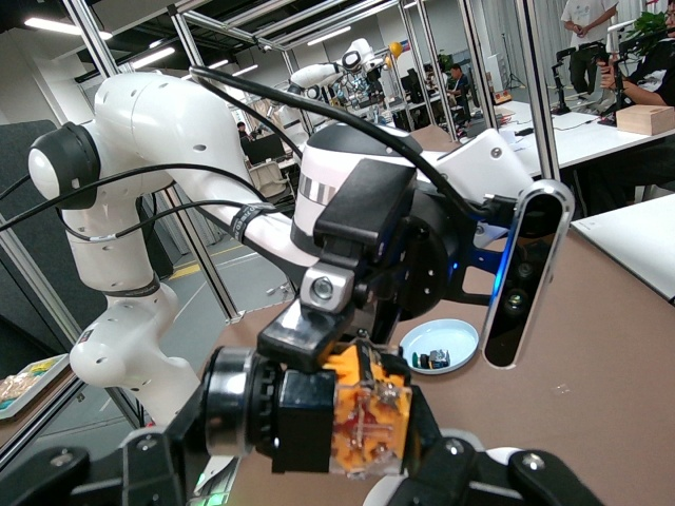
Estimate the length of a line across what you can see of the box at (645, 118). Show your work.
Real size ≈ 13.1 cm
Opposite edges: (645, 105), (645, 134)
Size in pixels = 134 - 105 = 29 px
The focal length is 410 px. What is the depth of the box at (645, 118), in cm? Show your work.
Distance = focal length · real size / size in pixels = 410 · 13.1 / 29 = 185.2 cm
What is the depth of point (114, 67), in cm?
107.6
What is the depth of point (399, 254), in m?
0.22
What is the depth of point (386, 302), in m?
0.25
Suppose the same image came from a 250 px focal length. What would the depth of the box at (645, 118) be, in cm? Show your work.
Distance = focal length · real size / size in pixels = 250 · 13.1 / 29 = 112.9 cm
